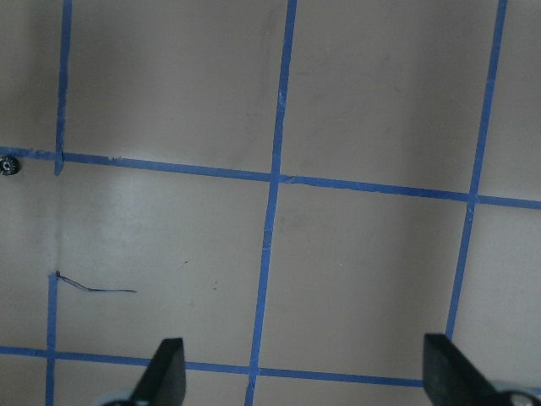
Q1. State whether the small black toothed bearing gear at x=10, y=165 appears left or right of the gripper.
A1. left

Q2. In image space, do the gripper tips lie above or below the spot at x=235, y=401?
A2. above

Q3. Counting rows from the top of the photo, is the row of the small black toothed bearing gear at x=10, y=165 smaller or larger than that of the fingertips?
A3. smaller

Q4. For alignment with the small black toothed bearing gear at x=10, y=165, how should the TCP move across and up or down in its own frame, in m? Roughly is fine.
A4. left 0.31 m, up 0.07 m

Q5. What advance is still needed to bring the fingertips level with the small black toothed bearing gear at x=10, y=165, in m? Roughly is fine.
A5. approx. 0.29 m

